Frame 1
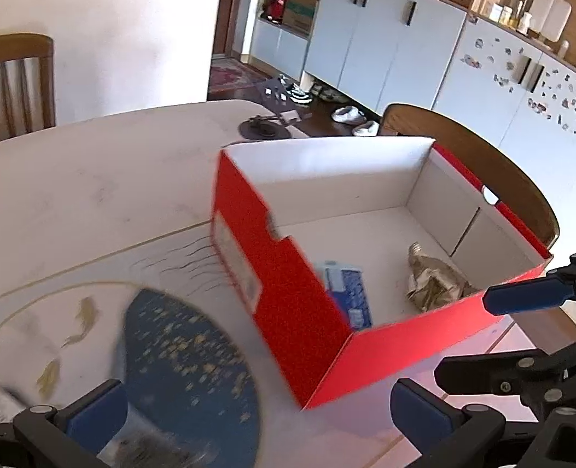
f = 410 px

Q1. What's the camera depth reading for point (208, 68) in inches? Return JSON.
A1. {"answer_in": 54.3}

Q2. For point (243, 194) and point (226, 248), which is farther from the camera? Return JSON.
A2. {"answer": "point (226, 248)"}

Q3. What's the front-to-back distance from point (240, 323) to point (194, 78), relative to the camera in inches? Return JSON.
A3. {"answer_in": 40.2}

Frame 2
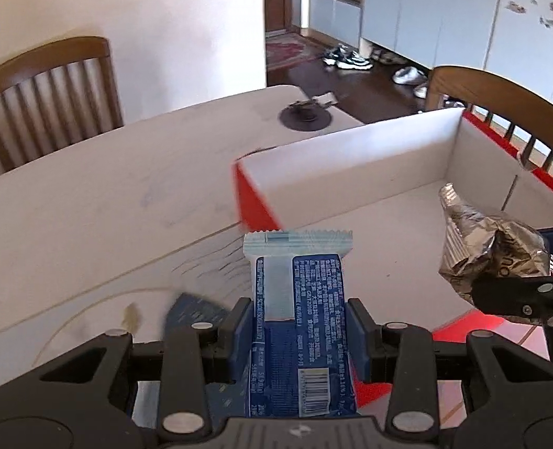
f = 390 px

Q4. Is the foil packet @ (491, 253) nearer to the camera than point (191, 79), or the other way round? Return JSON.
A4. {"answer": "foil packet @ (491, 253)"}

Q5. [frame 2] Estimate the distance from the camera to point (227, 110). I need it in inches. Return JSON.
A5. {"answer_in": 24.5}

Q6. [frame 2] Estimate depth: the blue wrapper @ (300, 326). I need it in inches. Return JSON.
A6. {"answer_in": 5.5}

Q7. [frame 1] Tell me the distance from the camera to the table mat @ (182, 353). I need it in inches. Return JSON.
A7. {"answer_in": 12.5}

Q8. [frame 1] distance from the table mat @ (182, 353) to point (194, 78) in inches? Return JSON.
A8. {"answer_in": 50.0}

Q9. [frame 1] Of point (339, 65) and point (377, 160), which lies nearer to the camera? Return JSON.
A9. {"answer": "point (377, 160)"}

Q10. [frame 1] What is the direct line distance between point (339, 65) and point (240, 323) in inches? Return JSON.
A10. {"answer_in": 95.7}

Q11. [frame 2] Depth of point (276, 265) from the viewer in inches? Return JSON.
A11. {"answer_in": 6.2}

